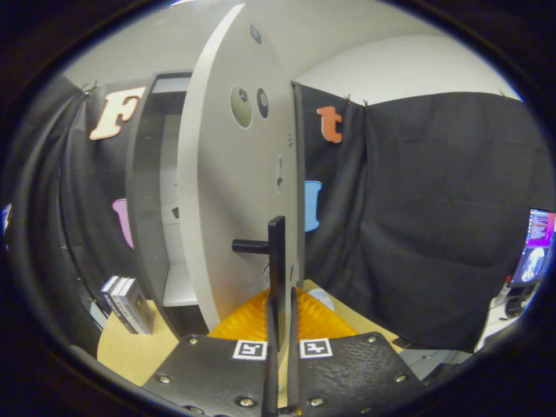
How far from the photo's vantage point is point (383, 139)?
2.783 ft

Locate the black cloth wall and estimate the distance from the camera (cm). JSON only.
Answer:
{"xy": [431, 220], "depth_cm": 63.3}

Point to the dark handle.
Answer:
[277, 255]

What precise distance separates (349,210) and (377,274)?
0.441m

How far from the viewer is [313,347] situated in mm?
61

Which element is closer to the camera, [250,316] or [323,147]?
[250,316]

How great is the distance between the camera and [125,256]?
44.0 cm

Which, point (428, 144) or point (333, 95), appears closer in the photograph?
point (428, 144)

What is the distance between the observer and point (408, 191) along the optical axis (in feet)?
2.454

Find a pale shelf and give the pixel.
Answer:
[179,286]

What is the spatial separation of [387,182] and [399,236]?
1.048 ft

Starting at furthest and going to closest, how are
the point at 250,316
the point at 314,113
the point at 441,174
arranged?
the point at 314,113
the point at 441,174
the point at 250,316

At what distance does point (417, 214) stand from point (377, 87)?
0.924 m

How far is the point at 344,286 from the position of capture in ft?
3.409

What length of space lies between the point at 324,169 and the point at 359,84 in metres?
0.830

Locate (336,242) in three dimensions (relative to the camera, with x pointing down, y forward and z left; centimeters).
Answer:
(20.6, 96.2, -31.3)

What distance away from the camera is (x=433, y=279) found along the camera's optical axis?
58.1 cm

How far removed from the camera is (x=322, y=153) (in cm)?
90.7

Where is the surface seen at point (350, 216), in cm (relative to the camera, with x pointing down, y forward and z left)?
(4.7, 99.4, -40.1)

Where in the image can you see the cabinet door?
(234, 191)

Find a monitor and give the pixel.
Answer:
[538, 246]

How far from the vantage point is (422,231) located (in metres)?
0.673

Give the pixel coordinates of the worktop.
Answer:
(127,353)
